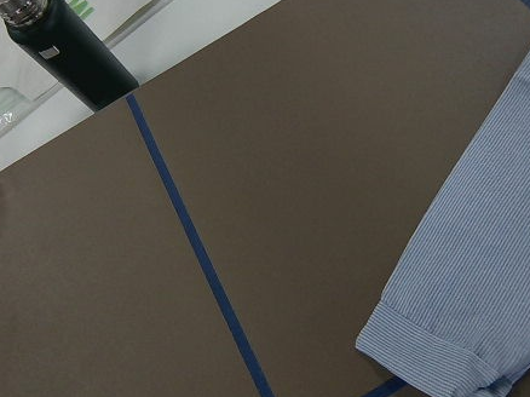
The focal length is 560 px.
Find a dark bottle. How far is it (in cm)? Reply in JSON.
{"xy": [41, 22], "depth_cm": 61.6}
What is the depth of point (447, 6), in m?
0.580
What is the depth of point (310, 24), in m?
0.613
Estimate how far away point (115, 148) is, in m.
0.606
